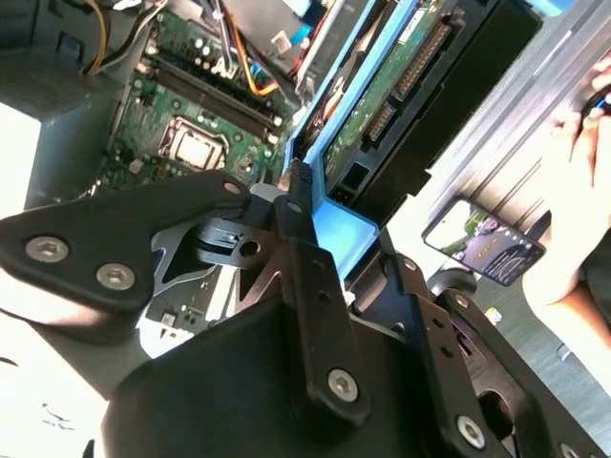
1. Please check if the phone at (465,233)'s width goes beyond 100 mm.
no
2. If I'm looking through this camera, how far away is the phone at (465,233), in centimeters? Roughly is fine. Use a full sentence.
In this image, the depth of the phone at (465,233) is roughly 49 cm.
